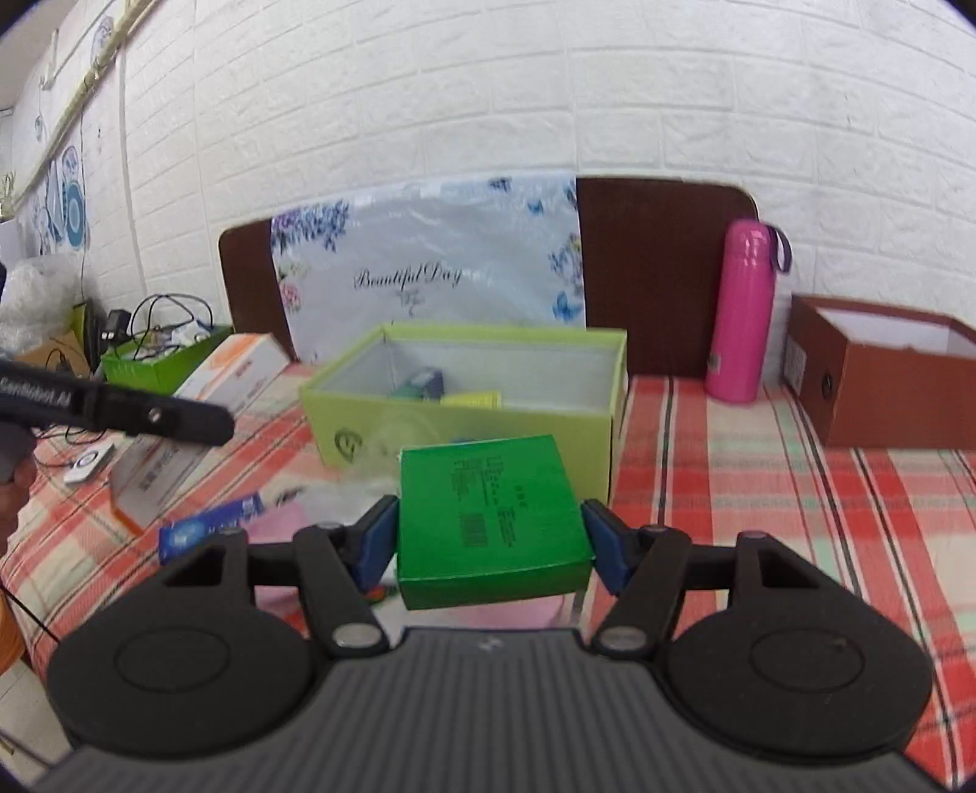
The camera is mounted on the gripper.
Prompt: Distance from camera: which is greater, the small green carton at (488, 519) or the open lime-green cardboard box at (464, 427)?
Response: The open lime-green cardboard box, it's more distant.

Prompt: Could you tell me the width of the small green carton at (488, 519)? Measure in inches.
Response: My estimate is 2.0in.

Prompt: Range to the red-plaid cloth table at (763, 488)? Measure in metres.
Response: Looks like 0.328m.

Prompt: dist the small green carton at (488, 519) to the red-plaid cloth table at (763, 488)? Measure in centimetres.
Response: That's roughly 31.2cm.

